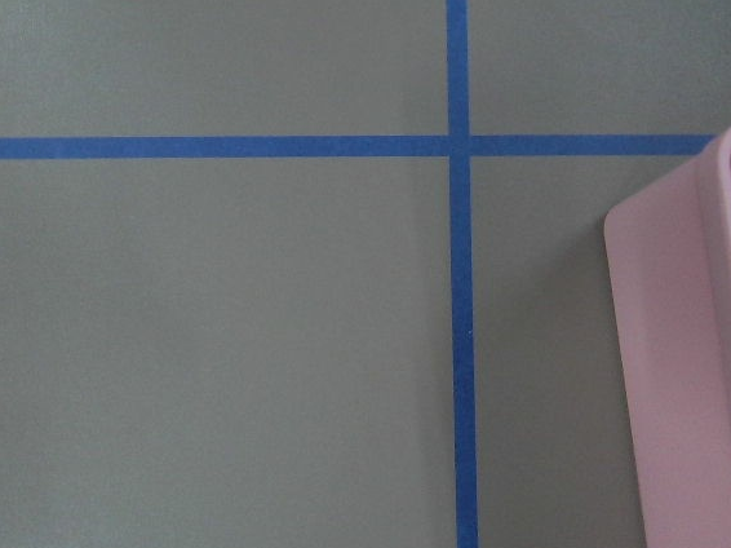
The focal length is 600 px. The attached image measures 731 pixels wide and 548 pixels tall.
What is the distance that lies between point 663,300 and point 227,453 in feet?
0.637

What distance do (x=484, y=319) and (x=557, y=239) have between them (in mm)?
51

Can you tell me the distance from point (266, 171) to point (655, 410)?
7.82 inches

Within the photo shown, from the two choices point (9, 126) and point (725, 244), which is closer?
point (725, 244)

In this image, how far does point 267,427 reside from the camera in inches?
10.74

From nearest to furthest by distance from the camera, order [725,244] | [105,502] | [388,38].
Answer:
1. [725,244]
2. [105,502]
3. [388,38]

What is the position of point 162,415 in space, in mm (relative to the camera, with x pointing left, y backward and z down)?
(93, -271, 65)

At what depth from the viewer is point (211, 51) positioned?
28.4cm

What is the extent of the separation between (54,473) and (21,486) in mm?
16

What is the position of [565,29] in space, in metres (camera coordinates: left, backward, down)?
(-0.096, -0.294, -0.117)

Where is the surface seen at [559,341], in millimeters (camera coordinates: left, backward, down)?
(-91, -283, 32)

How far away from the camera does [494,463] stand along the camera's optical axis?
277 millimetres

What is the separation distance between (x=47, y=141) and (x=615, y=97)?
269 mm

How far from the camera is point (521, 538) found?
0.275 metres

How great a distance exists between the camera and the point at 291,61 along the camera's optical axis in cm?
28.6

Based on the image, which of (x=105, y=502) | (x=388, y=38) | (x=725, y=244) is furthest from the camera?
(x=388, y=38)

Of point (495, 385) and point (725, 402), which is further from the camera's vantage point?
point (495, 385)

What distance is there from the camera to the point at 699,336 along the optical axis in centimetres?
20.8

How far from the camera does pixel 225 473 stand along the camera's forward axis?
0.886ft

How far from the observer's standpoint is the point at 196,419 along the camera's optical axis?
0.890 feet

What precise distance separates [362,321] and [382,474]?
71 mm

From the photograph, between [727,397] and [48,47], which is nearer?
[727,397]

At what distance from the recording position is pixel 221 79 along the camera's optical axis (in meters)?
0.283
